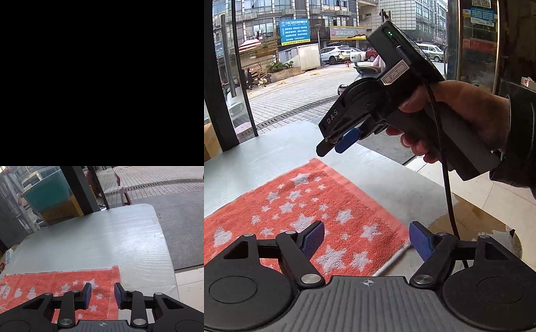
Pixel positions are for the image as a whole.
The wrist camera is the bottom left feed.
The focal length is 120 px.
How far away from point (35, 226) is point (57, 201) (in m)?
0.246

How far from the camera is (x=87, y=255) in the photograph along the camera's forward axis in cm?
31.2

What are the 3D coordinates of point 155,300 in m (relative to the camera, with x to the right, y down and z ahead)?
(0.038, 0.036, 0.077)

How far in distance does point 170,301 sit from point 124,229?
28.1cm

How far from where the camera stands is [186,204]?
1.649m

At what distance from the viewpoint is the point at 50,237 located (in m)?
0.471

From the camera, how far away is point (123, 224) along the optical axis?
0.355 meters

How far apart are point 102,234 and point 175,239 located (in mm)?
1192

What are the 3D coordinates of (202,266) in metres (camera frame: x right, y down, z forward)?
(0.926, 0.146, 0.873)

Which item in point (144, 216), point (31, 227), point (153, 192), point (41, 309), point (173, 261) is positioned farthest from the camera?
point (153, 192)

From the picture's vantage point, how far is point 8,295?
1.018 ft

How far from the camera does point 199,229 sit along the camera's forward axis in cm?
118.1

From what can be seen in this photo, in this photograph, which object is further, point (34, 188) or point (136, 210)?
point (34, 188)

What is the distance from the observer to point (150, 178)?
331.0 centimetres

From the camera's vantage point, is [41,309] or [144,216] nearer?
[41,309]

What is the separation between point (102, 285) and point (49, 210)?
0.622 metres

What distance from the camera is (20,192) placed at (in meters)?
0.519
